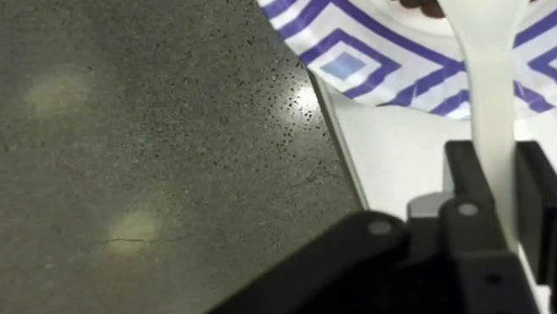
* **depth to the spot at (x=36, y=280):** 1.50 meters
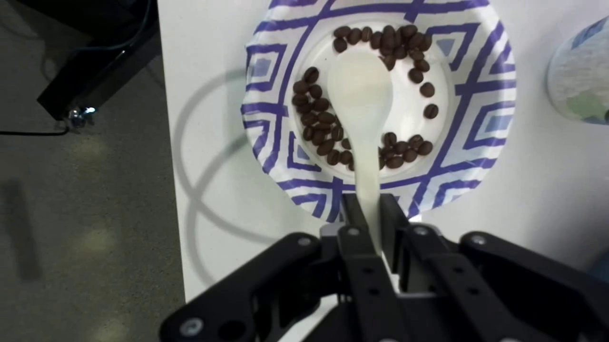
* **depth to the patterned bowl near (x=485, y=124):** 0.20 meters
